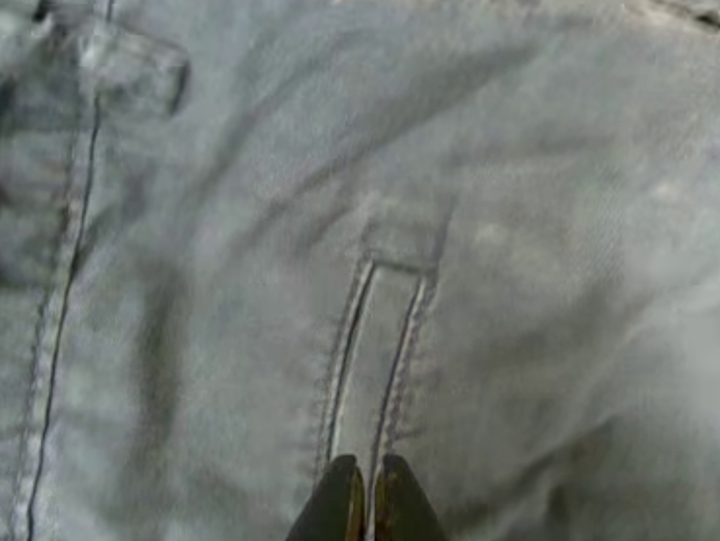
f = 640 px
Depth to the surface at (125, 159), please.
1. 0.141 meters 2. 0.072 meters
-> 1
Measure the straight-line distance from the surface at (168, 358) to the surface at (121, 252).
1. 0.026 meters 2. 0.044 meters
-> 1
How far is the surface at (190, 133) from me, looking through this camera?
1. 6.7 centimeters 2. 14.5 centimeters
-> 2
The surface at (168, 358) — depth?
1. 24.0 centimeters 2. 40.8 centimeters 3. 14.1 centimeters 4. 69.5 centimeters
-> 3
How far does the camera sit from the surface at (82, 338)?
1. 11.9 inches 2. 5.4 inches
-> 2
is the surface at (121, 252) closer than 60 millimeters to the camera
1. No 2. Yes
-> 1
